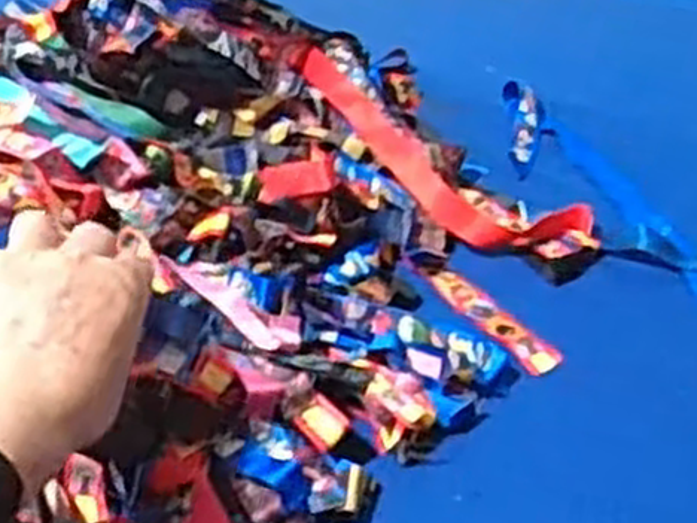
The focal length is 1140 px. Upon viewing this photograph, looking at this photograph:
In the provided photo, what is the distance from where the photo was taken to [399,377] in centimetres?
64.4

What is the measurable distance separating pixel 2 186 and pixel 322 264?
0.640 feet

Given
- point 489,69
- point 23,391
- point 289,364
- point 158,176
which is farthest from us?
point 489,69

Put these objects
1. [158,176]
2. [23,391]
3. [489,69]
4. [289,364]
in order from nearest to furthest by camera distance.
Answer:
[23,391] → [289,364] → [158,176] → [489,69]

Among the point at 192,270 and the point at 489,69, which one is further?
the point at 489,69

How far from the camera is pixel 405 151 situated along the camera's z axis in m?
0.795

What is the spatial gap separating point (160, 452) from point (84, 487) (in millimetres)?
46

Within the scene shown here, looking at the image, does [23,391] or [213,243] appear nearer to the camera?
[23,391]

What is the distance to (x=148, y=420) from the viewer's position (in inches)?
23.38

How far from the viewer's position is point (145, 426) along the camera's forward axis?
0.593 m

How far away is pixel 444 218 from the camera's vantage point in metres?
0.755

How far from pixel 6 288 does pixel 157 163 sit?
19.8cm

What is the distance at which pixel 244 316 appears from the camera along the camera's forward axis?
63.9 cm

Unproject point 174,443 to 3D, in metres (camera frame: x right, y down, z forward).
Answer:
(-0.088, 0.092, 0.584)

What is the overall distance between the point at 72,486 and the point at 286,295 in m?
0.155

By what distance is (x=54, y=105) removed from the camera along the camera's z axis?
70.3 centimetres

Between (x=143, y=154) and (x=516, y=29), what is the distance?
450 millimetres

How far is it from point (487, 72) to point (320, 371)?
47.4 cm

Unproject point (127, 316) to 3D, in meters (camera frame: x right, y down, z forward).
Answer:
(-0.099, 0.025, 0.513)

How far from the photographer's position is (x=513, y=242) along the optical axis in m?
0.746

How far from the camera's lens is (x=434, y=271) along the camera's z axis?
739 mm

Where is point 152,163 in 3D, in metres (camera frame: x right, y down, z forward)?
(-0.118, -0.059, 0.694)

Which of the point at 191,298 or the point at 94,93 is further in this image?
the point at 94,93
